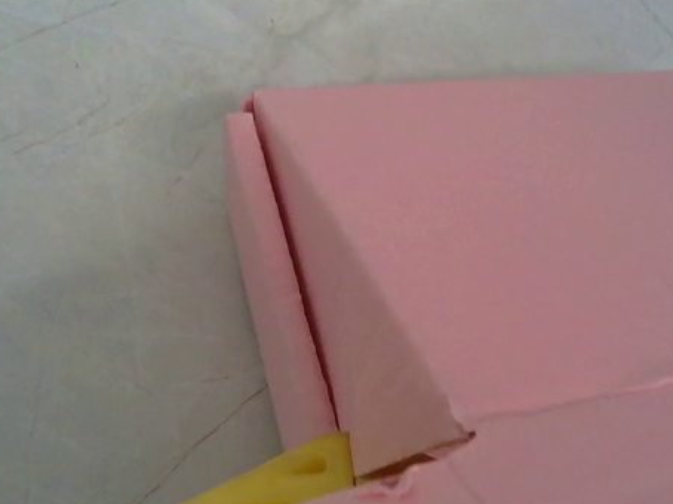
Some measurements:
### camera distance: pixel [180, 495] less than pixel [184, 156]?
yes

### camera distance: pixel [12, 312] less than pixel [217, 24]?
yes

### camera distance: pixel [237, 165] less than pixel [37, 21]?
yes

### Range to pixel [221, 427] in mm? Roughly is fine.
approx. 143 mm

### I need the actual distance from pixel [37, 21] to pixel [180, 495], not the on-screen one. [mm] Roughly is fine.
approx. 138 mm

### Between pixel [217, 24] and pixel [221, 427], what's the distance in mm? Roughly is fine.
approx. 124 mm

